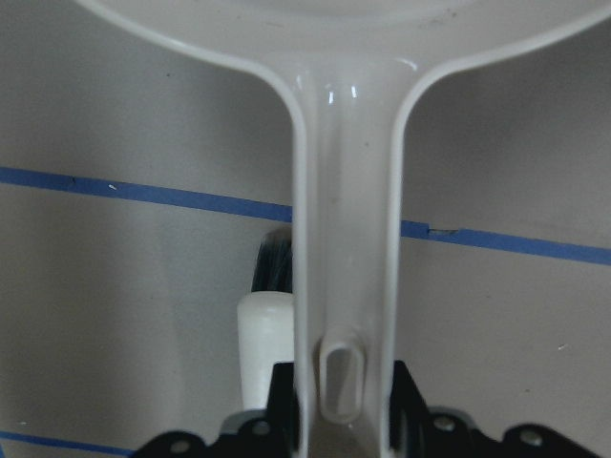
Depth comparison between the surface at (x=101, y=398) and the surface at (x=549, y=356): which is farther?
The surface at (x=101, y=398)
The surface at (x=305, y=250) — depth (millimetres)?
141 millimetres
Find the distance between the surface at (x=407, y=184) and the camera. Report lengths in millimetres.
226 millimetres
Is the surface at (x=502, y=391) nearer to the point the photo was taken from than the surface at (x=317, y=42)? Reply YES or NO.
NO
